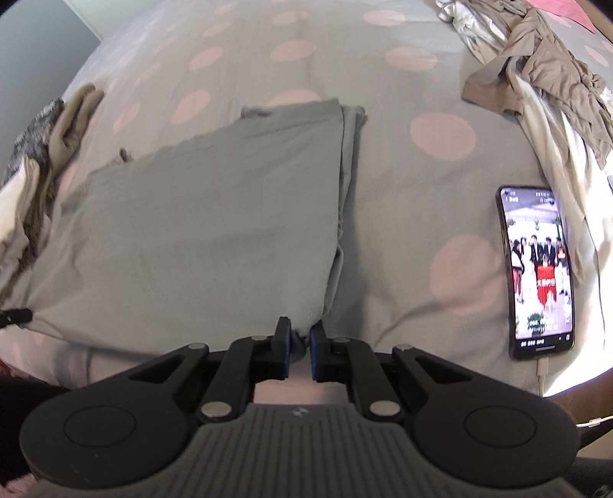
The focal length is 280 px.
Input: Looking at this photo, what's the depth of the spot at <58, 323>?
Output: Approx. 28.3 cm
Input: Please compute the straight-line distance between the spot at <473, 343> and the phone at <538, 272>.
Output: Approx. 8.7 cm
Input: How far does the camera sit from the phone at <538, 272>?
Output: Approx. 18.4 cm
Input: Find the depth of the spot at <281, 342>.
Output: Approx. 10.2 cm
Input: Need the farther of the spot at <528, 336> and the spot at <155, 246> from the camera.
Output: The spot at <155, 246>
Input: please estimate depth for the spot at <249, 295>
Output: Approx. 22.3 cm
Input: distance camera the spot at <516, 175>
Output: Approx. 22.2 cm
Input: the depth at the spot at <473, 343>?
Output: Approx. 19.6 cm
